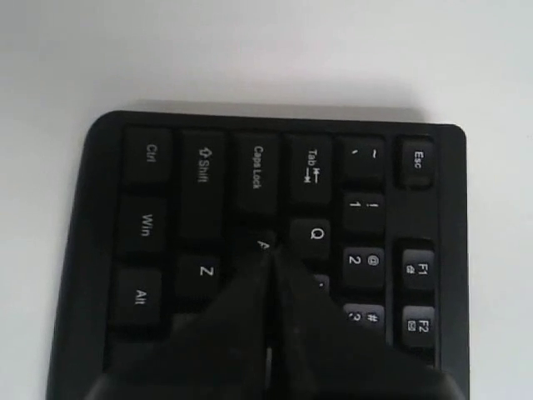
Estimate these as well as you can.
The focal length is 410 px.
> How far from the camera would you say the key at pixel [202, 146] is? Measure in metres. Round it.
roughly 0.15 m
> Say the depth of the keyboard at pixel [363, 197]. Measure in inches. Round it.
roughly 6 in
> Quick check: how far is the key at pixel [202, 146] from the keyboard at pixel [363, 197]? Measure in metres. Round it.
roughly 0.06 m
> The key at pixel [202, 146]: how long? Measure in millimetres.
roughly 38 mm
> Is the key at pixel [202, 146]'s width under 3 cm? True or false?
true
